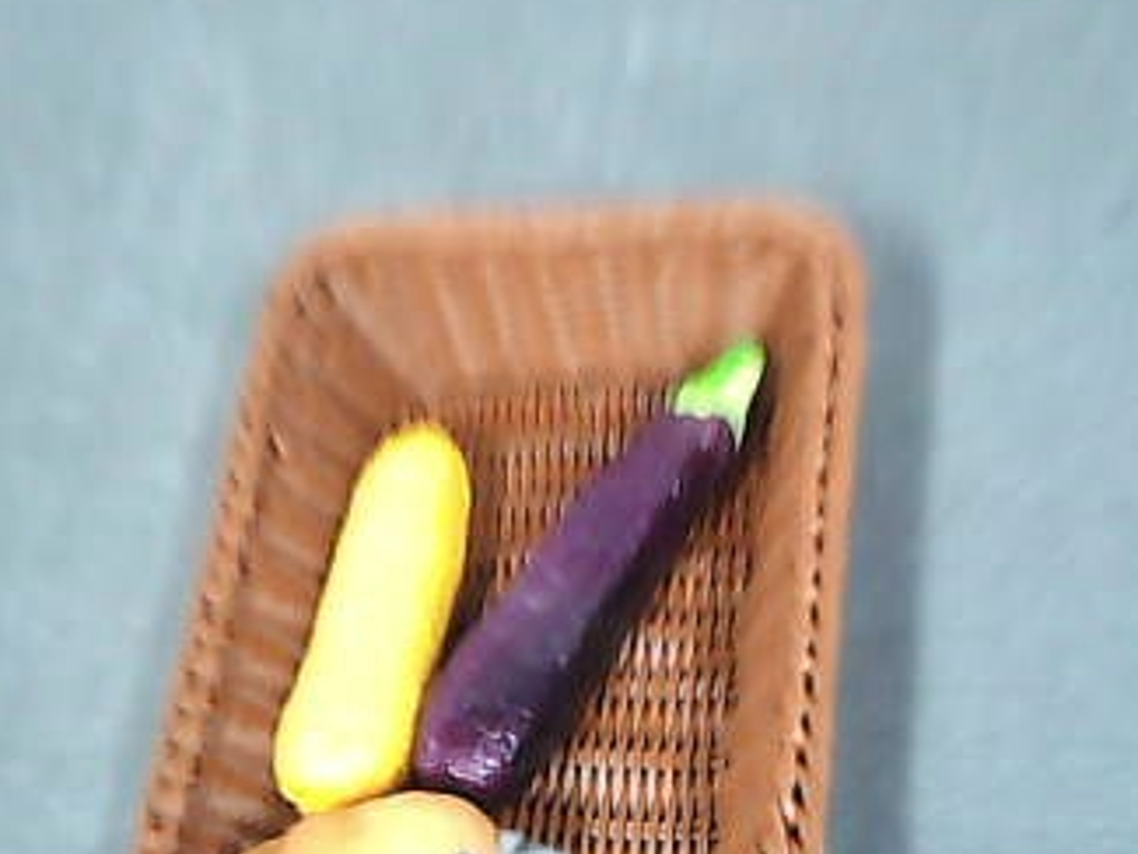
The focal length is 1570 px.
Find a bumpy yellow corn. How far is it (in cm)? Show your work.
Pixel: (397, 558)
Opposite edges: (320, 603), (441, 638)
Size in the image = sqrt((441 - 320)^2 + (638 - 603)^2) = 126 px
Actual size ≈ 3.8 cm
Depth = focal length * actual size / size in the image = 1570 * 3.8 / 126 = 47.3 cm
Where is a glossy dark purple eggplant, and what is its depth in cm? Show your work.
Pixel: (512, 680)
Opposite edges: (442, 790), (739, 345)
Size in the image = sqrt((739 - 442)^2 + (790 - 345)^2) = 535 px
Actual size ≈ 16.7 cm
Depth = focal length * actual size / size in the image = 1570 * 16.7 / 535 = 49.0 cm
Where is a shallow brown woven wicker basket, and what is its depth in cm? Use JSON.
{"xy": [537, 330], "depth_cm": 52.7}
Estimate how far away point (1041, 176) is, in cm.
54.2
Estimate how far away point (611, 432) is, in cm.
52.8
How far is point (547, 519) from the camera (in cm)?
51.8
